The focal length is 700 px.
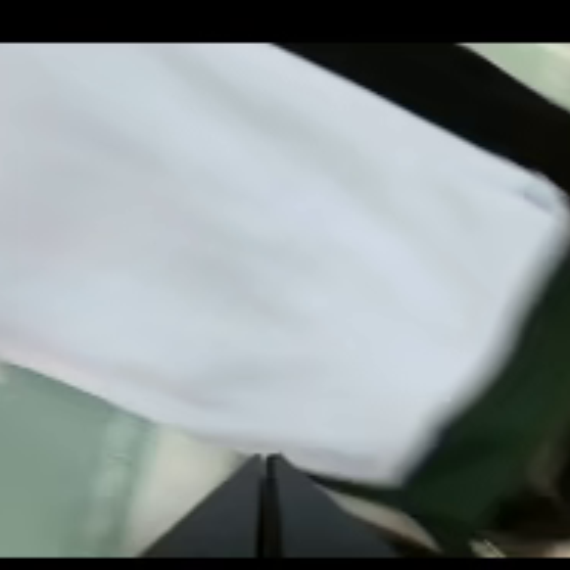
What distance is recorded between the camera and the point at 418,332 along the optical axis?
40.3 cm

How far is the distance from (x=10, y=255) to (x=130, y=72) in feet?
0.378

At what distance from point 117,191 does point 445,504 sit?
0.274m

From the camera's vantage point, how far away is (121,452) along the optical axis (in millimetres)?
422

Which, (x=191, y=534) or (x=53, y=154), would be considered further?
(x=53, y=154)

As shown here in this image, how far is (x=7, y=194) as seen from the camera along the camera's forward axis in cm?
36.1

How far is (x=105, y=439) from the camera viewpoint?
0.419 m

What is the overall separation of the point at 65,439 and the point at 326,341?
6.67 inches

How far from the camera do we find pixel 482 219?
1.263ft

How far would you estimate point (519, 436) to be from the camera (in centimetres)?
42.6

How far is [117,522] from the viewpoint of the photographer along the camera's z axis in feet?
1.432

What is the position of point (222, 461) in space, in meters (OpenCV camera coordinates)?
(-0.039, 0.109, 0.426)

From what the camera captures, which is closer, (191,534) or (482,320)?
(191,534)

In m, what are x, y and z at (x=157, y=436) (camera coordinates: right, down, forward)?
(-0.078, 0.092, 0.420)

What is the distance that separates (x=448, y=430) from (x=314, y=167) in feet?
0.583

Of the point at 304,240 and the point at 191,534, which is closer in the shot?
the point at 191,534

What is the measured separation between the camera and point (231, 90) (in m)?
0.357

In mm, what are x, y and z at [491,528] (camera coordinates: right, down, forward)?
(132, 156, 445)

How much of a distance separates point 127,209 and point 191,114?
0.194 feet

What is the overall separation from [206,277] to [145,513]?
0.543 feet

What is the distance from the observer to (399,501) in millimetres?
435
